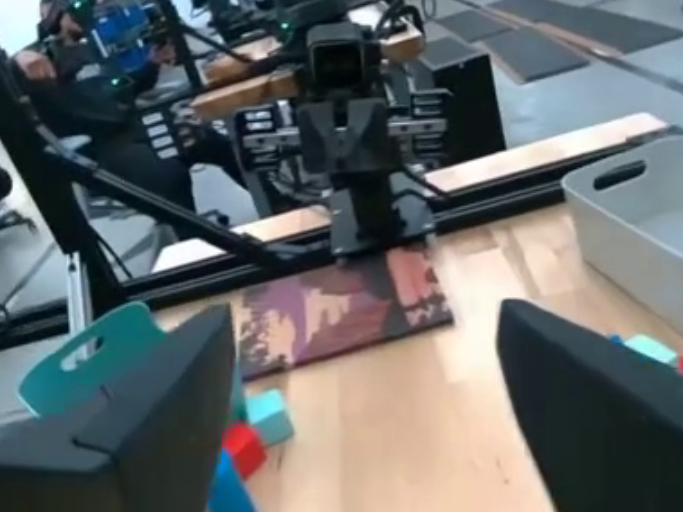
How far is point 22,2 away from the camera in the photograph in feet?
13.794

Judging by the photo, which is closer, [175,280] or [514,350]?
[514,350]

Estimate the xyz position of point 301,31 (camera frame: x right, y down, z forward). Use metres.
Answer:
(-0.037, -0.209, 0.530)

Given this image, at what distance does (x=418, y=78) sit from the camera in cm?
254.9

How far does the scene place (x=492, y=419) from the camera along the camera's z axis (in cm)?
45.0

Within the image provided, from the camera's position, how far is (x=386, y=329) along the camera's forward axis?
1.861 feet

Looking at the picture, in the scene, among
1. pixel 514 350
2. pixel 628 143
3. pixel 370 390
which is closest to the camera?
pixel 514 350

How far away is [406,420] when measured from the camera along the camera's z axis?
47.2 cm

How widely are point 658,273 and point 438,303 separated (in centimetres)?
19.6

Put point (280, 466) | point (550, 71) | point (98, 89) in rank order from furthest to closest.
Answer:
point (550, 71), point (98, 89), point (280, 466)

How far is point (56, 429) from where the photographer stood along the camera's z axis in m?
0.061

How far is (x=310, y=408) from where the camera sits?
51.3 cm

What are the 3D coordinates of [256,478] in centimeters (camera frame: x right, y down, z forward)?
(-6.7, 17.4, 46.3)

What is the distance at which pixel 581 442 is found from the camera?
0.271 ft

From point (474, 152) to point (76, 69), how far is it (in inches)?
64.01

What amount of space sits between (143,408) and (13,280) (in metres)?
3.597

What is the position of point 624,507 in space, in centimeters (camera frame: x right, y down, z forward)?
(3.5, 3.1, 7.4)

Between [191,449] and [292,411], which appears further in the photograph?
[292,411]

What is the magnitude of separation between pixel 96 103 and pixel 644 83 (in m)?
2.730

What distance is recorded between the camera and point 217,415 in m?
0.093

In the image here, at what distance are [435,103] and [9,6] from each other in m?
4.810

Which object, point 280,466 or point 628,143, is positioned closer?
point 280,466
